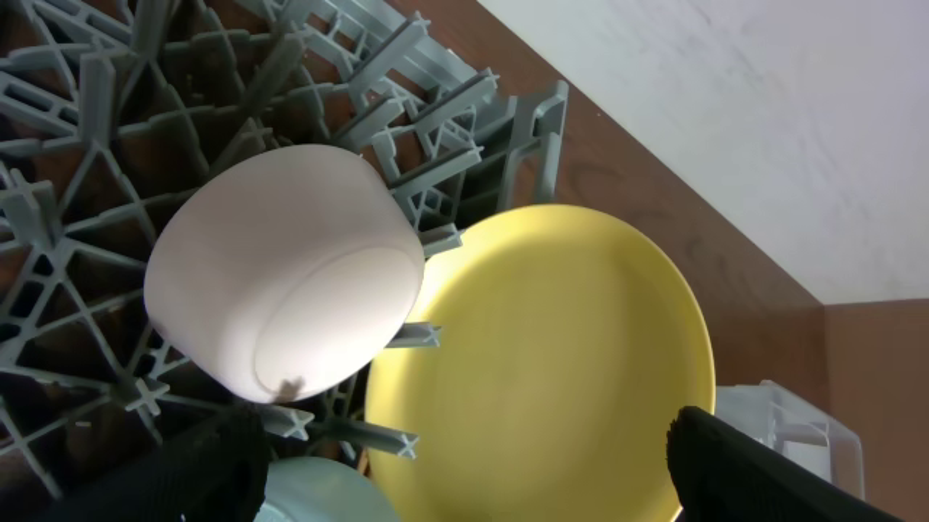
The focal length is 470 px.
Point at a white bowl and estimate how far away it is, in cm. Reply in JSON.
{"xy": [276, 268], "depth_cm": 16.3}
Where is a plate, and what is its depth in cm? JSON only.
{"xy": [566, 350], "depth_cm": 24.5}
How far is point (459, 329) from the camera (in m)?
0.287
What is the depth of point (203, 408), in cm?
23.2
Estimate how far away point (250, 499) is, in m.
0.091
